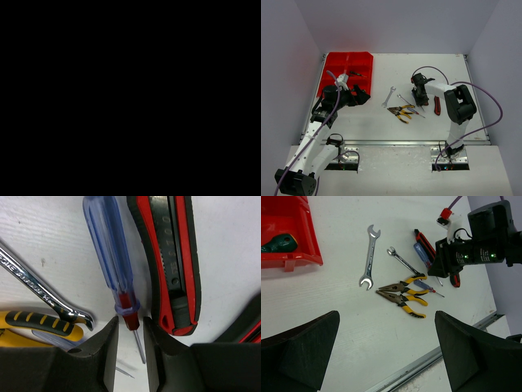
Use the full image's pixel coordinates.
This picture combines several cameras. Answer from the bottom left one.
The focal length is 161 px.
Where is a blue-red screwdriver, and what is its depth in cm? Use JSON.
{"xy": [108, 257], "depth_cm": 9.5}
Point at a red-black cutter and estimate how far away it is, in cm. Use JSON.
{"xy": [171, 257], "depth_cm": 10.1}
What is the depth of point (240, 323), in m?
0.154
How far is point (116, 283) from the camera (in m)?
0.107
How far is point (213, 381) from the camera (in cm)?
3.0
